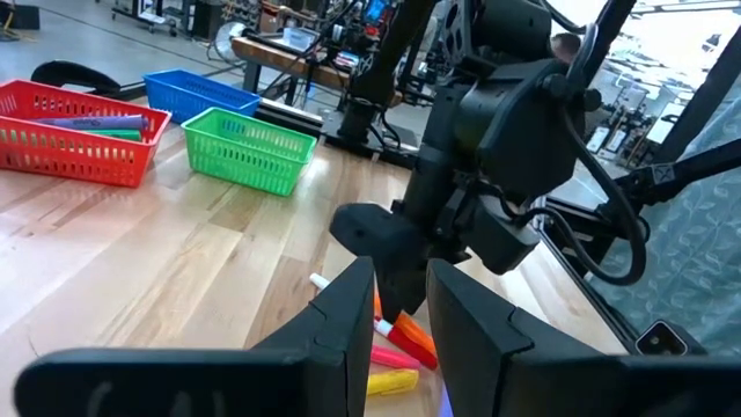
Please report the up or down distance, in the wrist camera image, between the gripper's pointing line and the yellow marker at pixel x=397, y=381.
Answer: Down by 6.1 inches
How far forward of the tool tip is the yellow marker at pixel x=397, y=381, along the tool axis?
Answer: 4.8 inches
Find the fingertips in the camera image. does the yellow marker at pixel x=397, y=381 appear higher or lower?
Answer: Lower
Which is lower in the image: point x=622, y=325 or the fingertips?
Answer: Point x=622, y=325
